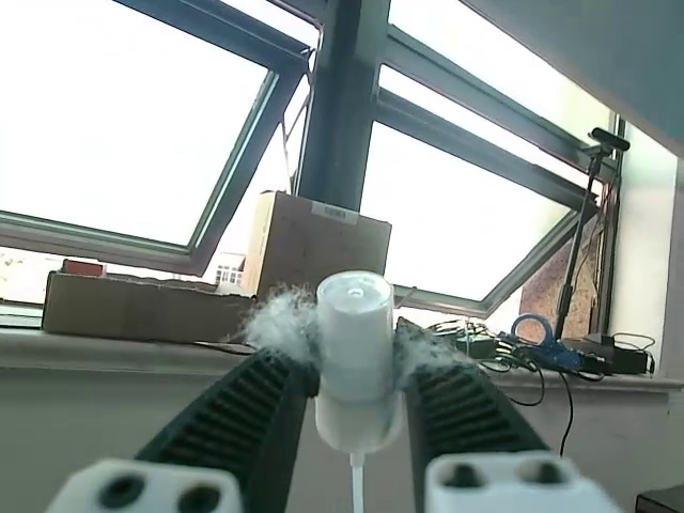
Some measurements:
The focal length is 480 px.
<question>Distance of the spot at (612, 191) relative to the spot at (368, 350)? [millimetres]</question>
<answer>1099 mm.</answer>
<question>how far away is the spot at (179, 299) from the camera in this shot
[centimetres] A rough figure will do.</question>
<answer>46 cm.</answer>
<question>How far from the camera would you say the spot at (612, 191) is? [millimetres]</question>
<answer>1039 mm.</answer>
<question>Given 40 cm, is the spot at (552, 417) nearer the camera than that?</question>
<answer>No.</answer>
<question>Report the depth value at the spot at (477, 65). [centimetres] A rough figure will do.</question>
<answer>89 cm.</answer>
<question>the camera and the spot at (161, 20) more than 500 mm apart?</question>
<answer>Yes.</answer>
